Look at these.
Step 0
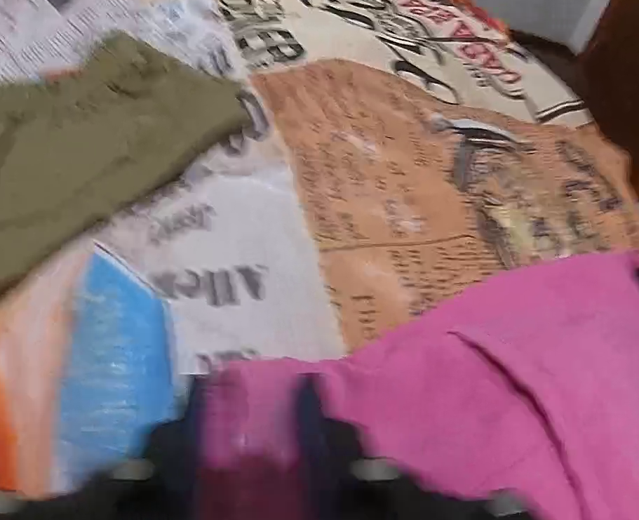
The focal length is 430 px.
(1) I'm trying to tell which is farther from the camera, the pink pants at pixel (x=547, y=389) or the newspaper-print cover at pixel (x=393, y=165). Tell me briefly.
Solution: The newspaper-print cover, I'd say.
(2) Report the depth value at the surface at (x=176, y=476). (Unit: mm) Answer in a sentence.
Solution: That's 75 mm.
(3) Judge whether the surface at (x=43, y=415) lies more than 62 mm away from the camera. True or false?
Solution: true
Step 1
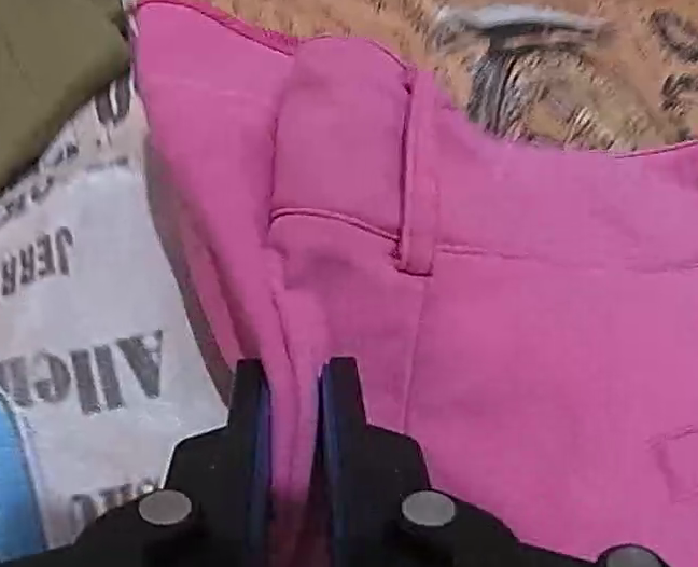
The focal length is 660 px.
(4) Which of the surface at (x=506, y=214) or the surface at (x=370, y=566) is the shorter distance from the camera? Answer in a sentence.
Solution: It looks like the surface at (x=370, y=566) is nearer.
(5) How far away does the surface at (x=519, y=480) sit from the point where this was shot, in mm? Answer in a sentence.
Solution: It's about 141 mm away.
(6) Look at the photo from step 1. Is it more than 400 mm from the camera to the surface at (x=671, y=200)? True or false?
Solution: false
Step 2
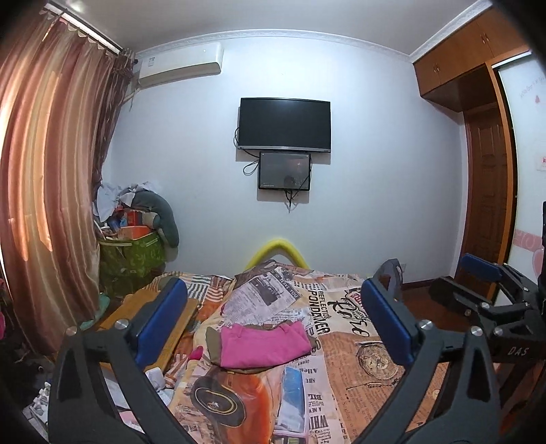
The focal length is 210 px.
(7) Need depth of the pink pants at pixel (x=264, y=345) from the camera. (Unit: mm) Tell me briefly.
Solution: 529 mm.
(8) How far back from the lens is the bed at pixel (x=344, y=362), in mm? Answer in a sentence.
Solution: It's about 423 mm away.
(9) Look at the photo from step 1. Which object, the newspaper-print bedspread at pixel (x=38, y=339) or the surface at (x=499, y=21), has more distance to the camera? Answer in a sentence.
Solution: The surface at (x=499, y=21) sits farther back.
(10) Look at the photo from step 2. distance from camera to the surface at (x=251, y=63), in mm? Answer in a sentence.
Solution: The depth is 1486 mm.
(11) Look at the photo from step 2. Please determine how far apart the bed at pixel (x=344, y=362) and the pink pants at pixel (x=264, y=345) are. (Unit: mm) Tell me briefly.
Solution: Best guess: 233 mm.
